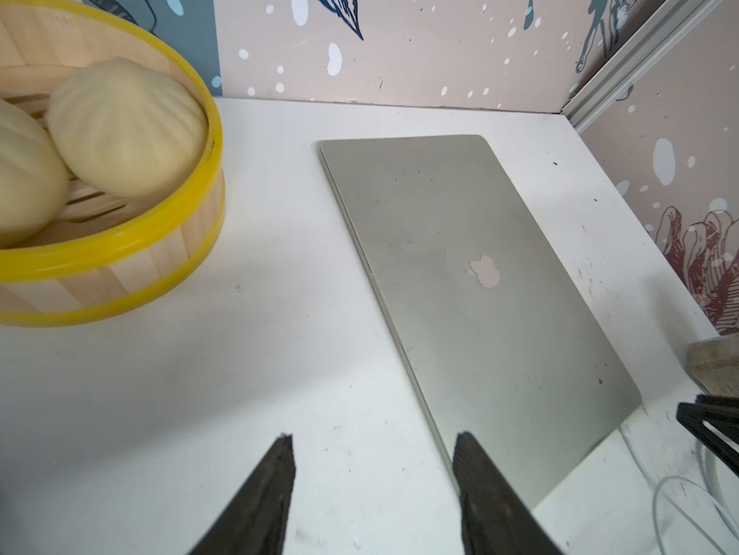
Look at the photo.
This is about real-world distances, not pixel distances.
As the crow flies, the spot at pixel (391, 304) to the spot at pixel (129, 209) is 172 mm.
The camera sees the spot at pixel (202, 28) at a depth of 255 mm.
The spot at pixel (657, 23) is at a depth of 430 mm.
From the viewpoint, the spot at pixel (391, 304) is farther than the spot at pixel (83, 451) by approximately 80 mm.
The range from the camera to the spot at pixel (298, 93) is 330 mm.
